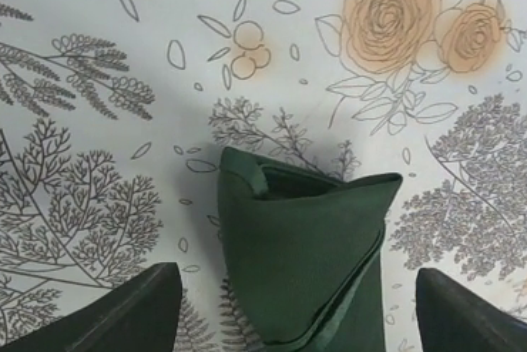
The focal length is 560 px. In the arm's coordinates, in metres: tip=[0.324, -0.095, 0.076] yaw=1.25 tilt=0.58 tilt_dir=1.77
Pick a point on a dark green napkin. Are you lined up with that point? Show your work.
Dark green napkin: at (301, 231)
Spot straight below the gripper: (244, 216)
Gap right in the picture ≈ 0.017 m
Gap up in the picture ≈ -0.008 m
Picture right, in the arm's axes = (cos(yaw), sin(yaw)) = (cos(1.25), sin(1.25)) = (0.315, 0.949)
Picture up, in the arm's axes = (-sin(yaw), cos(yaw)) = (-0.949, 0.315)
Move = gap right · picture right + gap up · picture up = 0.017 · (0.315, 0.949) + (-0.008) · (-0.949, 0.315) = (0.013, 0.014) m
Target = tip + move = (0.324, -0.095) + (0.013, 0.014) = (0.337, -0.081) m
Length of the move = √(0.013² + 0.014²) = 0.019 m
Lined up (within 0.02 m)? 0.019 < 0.02, so yes
